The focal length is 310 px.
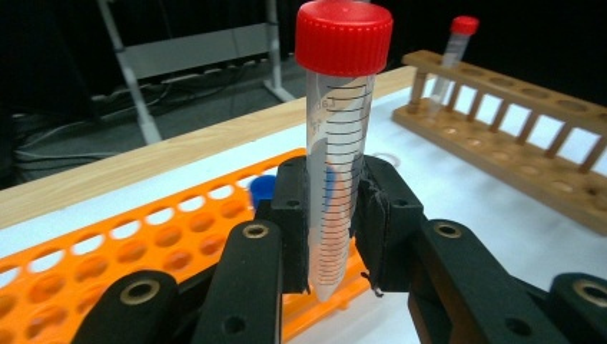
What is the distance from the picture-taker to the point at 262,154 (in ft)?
1.156

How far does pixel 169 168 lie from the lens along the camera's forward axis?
1.195 ft

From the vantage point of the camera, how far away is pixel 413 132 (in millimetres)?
384

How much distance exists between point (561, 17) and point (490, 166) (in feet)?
2.333

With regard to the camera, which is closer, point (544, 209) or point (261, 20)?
point (544, 209)

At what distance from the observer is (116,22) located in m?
1.513

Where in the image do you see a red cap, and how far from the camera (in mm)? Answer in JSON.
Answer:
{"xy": [344, 40], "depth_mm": 53}

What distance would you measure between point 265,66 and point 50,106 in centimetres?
127.0

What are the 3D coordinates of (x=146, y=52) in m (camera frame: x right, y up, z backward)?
(-0.725, 0.556, -1.428)

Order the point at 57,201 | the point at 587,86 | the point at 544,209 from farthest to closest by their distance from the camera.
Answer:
1. the point at 587,86
2. the point at 57,201
3. the point at 544,209

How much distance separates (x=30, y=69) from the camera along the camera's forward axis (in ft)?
4.330

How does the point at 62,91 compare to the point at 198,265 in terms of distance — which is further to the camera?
the point at 62,91

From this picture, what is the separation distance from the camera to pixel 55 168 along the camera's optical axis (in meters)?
1.355

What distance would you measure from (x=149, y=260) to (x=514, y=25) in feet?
3.449

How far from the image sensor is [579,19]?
0.716 meters

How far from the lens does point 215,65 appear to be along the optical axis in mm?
2094

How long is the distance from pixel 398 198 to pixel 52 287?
0.674 feet

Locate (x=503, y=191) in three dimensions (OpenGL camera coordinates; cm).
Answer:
(19.5, -1.8, -30.1)
